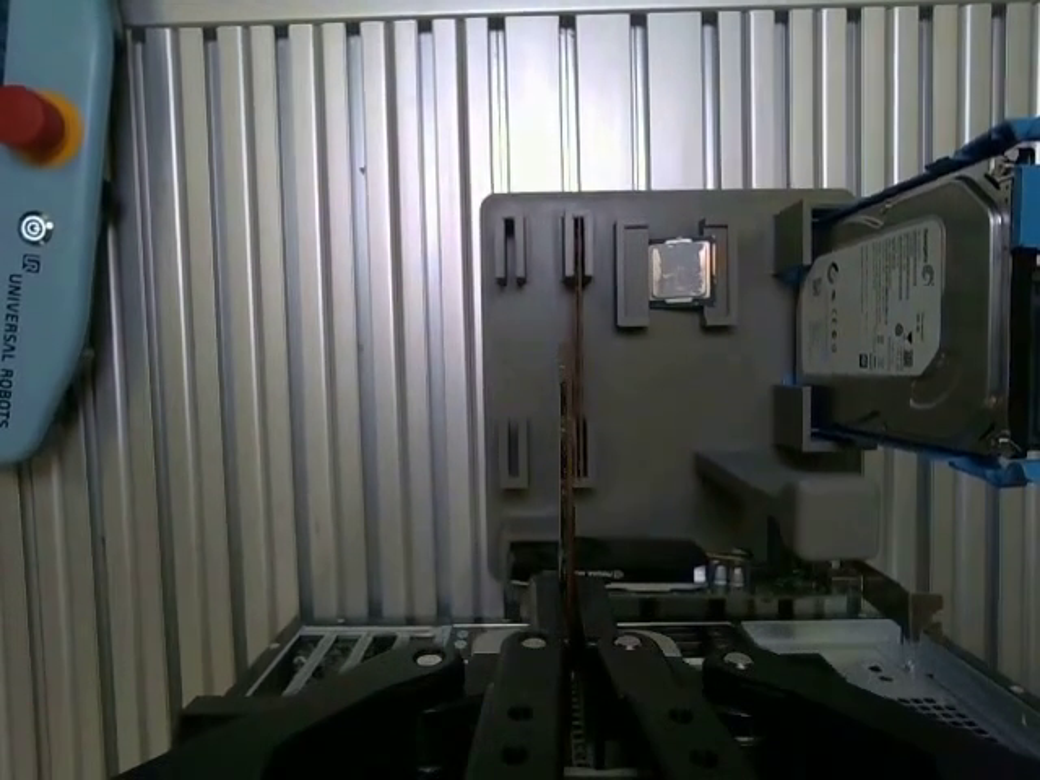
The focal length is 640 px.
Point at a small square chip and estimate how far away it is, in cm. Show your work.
Position in the image: (680, 273)
Edges: (682, 238), (682, 304)
Span in the image = 304 - 238 = 66 px
Actual span ~ 3.5 cm
Depth = focal length * actual span / span in the image = 640 * 3.5 / 66 = 33.9 cm
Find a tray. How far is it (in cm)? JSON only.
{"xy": [650, 408], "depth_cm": 35.3}
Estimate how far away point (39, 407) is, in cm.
32.8
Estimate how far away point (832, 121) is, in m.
0.351
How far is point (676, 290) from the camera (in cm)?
34.2
